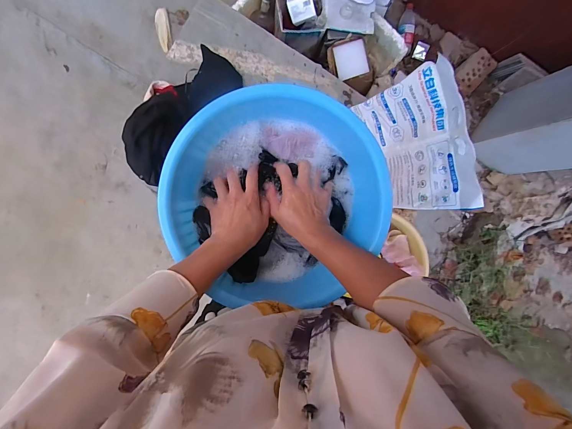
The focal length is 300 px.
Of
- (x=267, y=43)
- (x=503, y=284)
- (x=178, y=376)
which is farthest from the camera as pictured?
(x=503, y=284)

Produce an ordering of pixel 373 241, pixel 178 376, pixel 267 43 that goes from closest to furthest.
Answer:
pixel 178 376
pixel 373 241
pixel 267 43

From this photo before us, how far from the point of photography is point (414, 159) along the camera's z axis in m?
0.798

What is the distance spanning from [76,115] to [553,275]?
2824 mm

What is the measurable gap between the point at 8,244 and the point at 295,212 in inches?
60.80

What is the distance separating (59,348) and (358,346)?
0.926ft

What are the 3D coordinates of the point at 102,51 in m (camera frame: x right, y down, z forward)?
(-0.833, -0.741, 1.351)

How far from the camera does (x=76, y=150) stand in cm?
137.7

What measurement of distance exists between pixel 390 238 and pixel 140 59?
1.343 m

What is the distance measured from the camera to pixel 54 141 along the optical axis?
1366 mm

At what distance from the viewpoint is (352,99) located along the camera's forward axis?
102.4 cm

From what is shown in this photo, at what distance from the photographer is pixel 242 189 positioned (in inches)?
19.94

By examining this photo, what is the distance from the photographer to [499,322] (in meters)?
1.751

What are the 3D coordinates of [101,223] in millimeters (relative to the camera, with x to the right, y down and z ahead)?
(-873, 44, 1411)

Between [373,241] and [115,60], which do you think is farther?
[115,60]

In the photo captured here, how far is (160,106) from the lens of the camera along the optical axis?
86.3cm

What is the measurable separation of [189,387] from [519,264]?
2169 millimetres

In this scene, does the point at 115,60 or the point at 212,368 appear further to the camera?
the point at 115,60

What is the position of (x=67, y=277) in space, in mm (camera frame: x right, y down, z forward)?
(-1020, 296, 1391)

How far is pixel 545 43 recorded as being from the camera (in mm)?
1198

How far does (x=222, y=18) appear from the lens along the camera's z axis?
0.958 meters

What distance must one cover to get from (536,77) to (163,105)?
151.1cm
